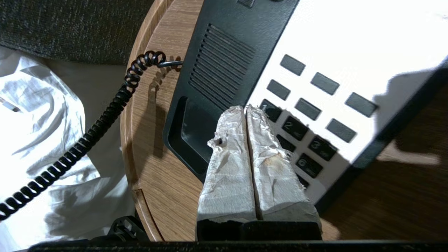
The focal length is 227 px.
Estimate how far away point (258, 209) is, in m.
0.074
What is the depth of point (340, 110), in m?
0.122
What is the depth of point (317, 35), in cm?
12.1
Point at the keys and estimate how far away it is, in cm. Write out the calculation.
Position in the image: (308, 108)
Opposite edges: (297, 103), (318, 115)
Apparent size = sqrt((318 - 297)^2 + (115 - 103)^2) = 24 px
Physical size ≈ 1.4 cm
Distance from the camera = focal length * physical size / apparent size = 227 * 1.4 / 24 = 13.2 cm
